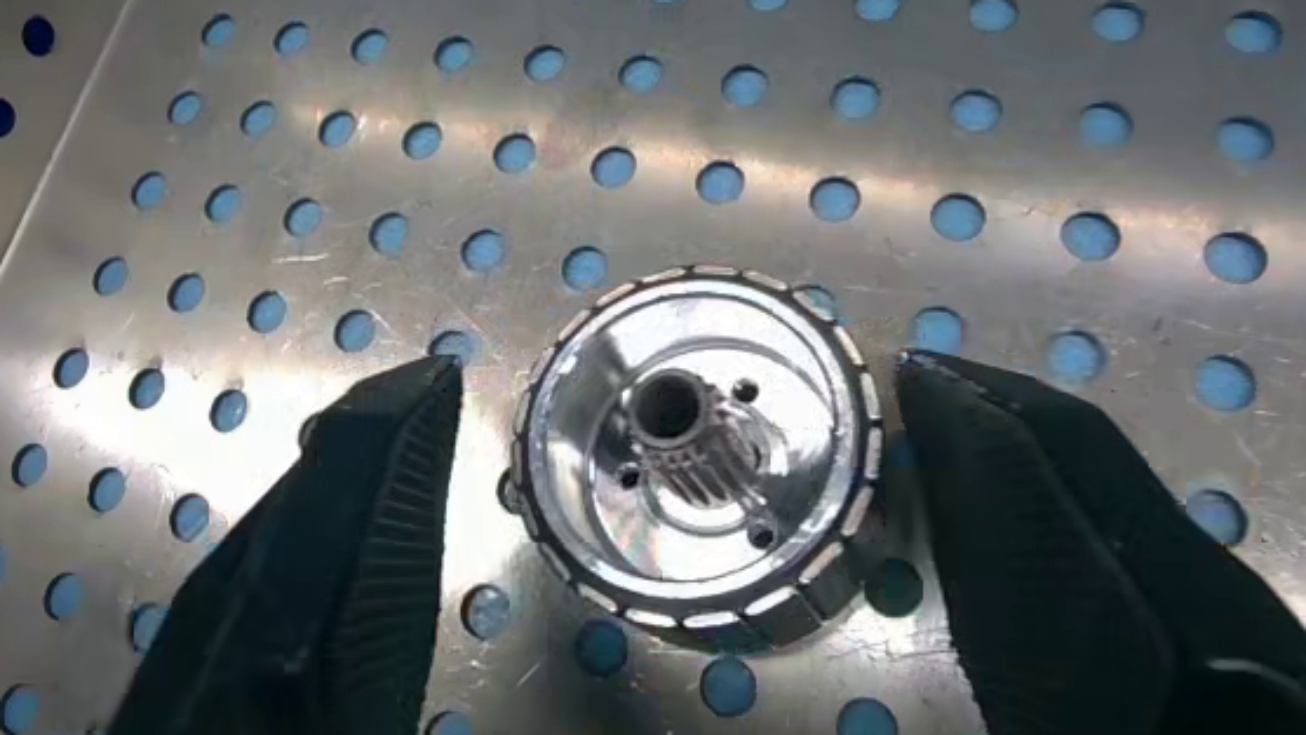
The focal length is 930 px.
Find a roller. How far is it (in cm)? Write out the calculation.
Position in the image: (694, 473)
Edge pixels: (658, 632), (731, 271)
Size in pixels = sqrt((731 - 658)**2 + (632 - 271)**2) = 368 px
Real size ~ 4.0 cm
Distance from the camera = focal length * real size / size in pixels = 930 * 4.0 / 368 = 10.1 cm
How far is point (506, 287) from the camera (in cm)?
13.8
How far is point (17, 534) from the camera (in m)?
0.142
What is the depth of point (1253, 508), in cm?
10.4
